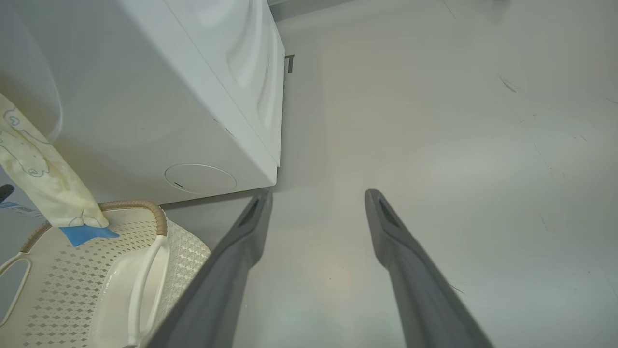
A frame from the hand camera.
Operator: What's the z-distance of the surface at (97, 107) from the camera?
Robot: Around 25.0 centimetres
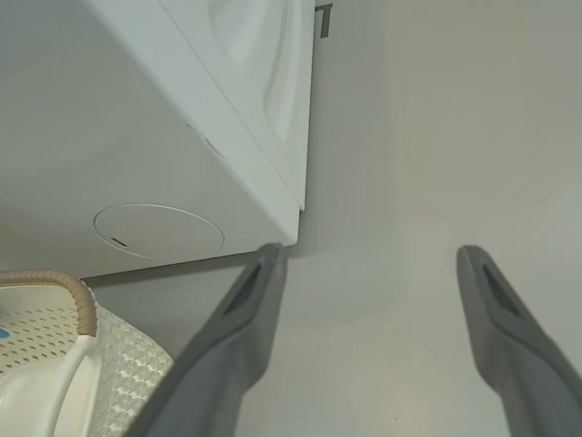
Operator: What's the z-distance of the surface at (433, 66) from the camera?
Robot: Around 56.3 centimetres
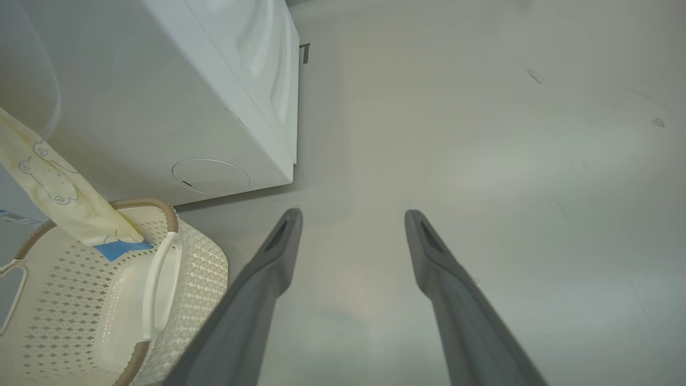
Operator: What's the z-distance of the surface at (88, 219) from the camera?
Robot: Around 32.6 centimetres
